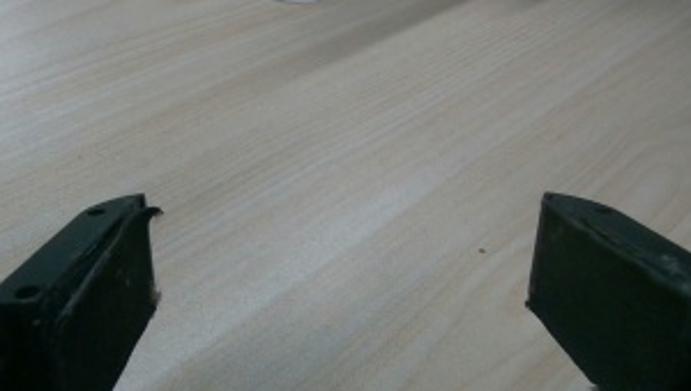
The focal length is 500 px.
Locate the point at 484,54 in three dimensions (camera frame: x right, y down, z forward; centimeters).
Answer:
(6.2, -6.4, 23.0)

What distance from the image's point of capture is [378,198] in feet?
0.56

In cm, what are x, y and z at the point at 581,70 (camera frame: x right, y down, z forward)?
(10.8, -5.8, 23.7)

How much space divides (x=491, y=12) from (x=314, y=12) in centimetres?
9.0

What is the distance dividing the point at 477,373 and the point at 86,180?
132 mm

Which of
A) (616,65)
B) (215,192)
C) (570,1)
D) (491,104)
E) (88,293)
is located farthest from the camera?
(570,1)

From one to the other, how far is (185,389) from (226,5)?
0.16 meters

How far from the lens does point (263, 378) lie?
0.13 metres

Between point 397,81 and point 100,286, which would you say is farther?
point 397,81

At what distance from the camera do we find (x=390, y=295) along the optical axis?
15.2cm

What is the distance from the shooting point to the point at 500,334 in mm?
153

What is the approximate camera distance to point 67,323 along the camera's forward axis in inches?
2.49

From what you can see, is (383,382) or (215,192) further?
(215,192)

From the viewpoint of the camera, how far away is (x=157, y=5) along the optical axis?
0.21 metres

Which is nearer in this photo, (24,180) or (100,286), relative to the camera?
(100,286)

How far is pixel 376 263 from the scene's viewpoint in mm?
158

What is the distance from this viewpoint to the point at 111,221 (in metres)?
0.08

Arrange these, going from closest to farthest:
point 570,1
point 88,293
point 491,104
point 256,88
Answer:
point 88,293 < point 256,88 < point 491,104 < point 570,1

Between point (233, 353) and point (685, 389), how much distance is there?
9.9 cm

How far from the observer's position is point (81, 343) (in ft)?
0.22

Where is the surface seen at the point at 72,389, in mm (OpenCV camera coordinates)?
(-37, 26, 65)

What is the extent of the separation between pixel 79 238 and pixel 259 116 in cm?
11.4

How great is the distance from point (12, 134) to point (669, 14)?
12.59 inches
